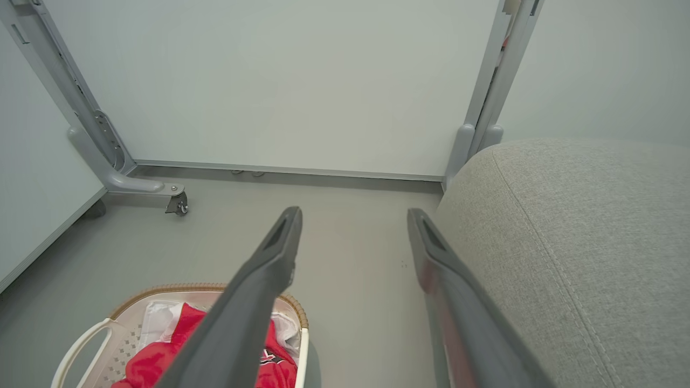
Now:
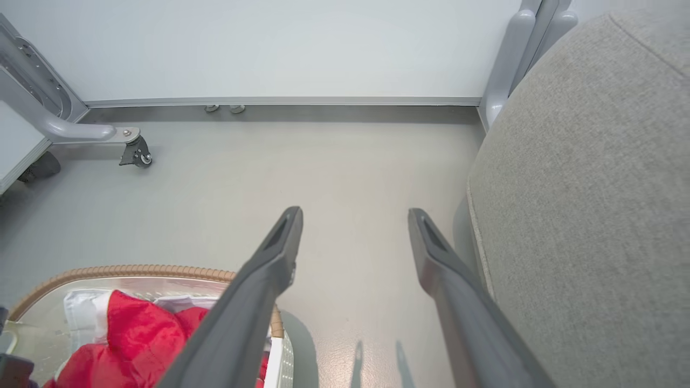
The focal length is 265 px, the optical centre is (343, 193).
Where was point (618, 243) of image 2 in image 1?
[482, 265]
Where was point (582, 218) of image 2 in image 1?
[471, 254]
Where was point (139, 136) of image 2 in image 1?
[183, 191]
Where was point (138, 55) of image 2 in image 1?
[192, 132]
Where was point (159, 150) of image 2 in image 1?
[194, 202]
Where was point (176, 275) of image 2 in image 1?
hidden
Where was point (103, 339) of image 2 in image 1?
[168, 338]
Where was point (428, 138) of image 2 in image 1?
[406, 204]
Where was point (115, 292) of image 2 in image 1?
[185, 304]
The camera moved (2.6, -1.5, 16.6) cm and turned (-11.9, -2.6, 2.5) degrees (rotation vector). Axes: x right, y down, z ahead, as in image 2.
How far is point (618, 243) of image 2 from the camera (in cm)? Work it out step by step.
Match in image 1: (482, 265)
Lens distortion: too large to triangulate
Estimated depth ~ 13.6 cm
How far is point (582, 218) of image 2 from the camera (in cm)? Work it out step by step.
Match in image 1: (471, 254)
Lens distortion: too large to triangulate
Estimated depth ~ 15.8 cm
